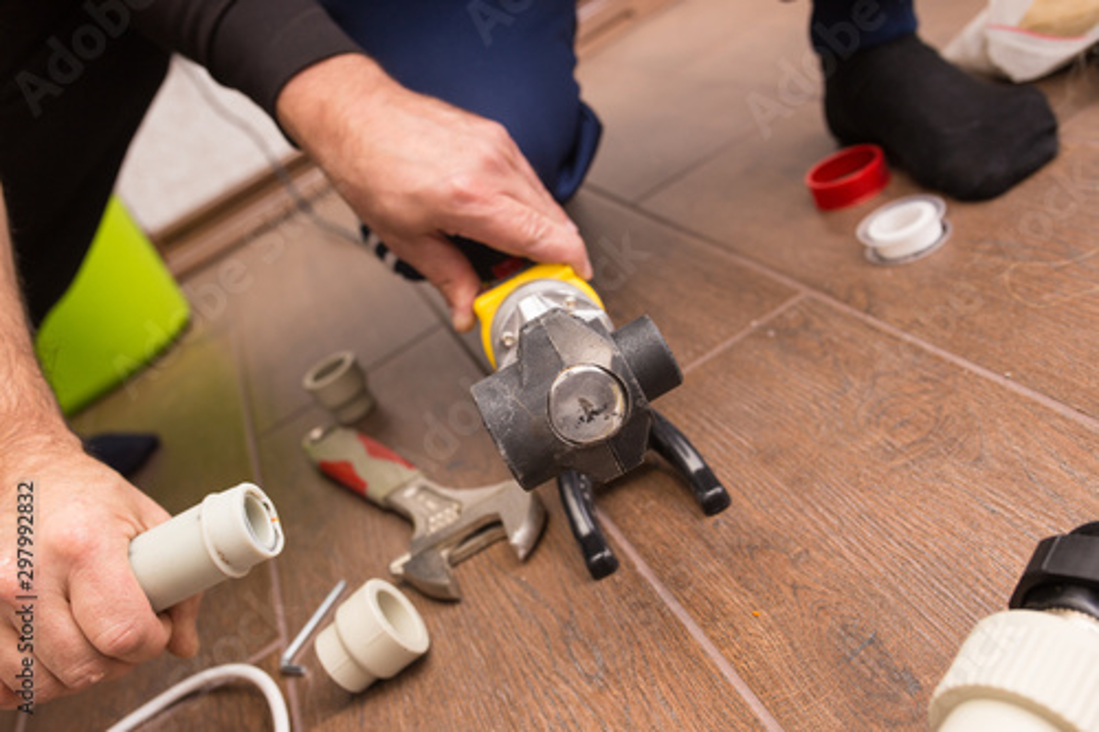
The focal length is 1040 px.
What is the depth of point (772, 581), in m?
0.528
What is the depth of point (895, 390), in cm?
60.0
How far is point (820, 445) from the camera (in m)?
0.589
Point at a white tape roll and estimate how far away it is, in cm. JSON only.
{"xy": [904, 229], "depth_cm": 69.4}
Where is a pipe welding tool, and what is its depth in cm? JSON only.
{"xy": [576, 398], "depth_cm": 50.1}
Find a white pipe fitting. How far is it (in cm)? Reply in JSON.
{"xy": [205, 546], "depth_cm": 48.3}
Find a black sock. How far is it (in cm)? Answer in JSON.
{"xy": [939, 119], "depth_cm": 73.4}
